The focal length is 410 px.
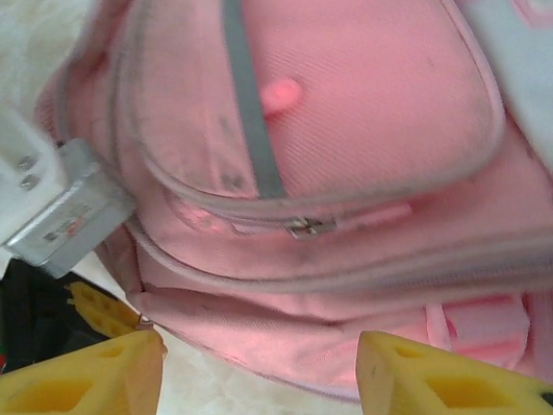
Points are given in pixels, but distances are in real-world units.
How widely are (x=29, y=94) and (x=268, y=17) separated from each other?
30.5 cm

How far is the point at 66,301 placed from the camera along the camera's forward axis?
6.82 inches

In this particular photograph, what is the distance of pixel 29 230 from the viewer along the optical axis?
0.417 ft

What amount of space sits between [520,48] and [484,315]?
4.43 inches

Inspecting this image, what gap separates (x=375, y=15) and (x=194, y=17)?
0.296 ft

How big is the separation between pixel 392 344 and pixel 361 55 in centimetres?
13.3

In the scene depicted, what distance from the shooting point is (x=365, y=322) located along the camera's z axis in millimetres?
159

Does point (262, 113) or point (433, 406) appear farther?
point (262, 113)

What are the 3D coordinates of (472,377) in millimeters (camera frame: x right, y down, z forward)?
(34, 30, 73)

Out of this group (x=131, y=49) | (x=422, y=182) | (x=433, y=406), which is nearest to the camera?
(x=433, y=406)

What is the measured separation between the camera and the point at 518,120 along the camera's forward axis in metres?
0.161

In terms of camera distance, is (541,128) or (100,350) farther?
(541,128)

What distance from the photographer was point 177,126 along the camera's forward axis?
0.561ft

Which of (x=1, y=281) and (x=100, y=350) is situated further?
(x=1, y=281)

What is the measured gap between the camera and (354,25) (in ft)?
0.616

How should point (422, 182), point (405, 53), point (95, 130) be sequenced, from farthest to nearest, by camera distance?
point (95, 130) > point (405, 53) > point (422, 182)

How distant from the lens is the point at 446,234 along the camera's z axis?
0.147 meters

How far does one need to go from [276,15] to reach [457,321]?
158 mm

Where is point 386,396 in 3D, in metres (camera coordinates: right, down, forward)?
(0.020, 0.035, 0.077)

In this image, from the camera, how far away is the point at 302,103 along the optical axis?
169 mm

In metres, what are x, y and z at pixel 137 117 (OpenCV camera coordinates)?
(-0.062, -0.040, 0.178)

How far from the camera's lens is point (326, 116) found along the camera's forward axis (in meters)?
0.165

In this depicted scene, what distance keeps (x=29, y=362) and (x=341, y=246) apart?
115mm
